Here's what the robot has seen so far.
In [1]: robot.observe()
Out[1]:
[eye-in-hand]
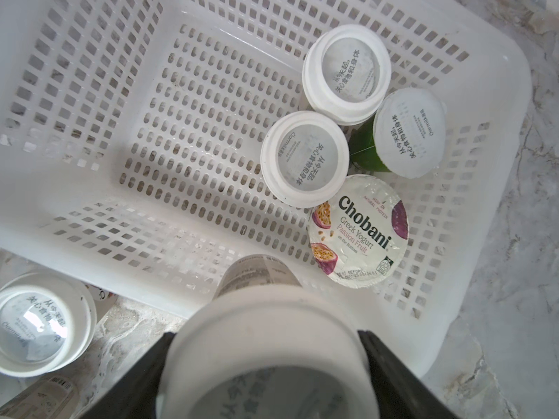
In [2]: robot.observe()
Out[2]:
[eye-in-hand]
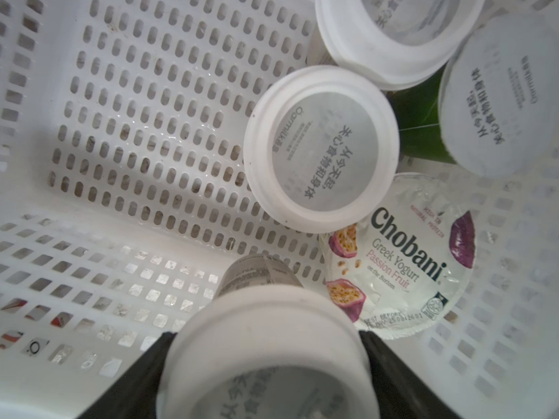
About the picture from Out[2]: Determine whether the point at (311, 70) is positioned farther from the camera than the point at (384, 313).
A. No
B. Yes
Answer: A. No
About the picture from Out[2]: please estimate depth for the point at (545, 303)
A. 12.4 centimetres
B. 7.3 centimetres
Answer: A. 12.4 centimetres
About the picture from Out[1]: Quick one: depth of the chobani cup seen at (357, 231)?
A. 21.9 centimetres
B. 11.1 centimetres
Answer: A. 21.9 centimetres
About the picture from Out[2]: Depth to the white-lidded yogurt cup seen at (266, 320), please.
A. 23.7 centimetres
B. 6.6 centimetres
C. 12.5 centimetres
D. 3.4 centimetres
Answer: B. 6.6 centimetres
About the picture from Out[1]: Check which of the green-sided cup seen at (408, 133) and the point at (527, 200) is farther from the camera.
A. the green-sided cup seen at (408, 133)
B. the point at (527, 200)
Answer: B. the point at (527, 200)
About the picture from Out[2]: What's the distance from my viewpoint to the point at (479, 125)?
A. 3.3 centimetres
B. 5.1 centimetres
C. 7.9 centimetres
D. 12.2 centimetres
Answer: D. 12.2 centimetres
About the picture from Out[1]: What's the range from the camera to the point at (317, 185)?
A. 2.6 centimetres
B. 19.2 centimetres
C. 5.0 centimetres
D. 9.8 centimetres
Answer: B. 19.2 centimetres
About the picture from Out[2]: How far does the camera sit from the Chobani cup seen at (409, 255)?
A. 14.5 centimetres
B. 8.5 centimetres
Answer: A. 14.5 centimetres
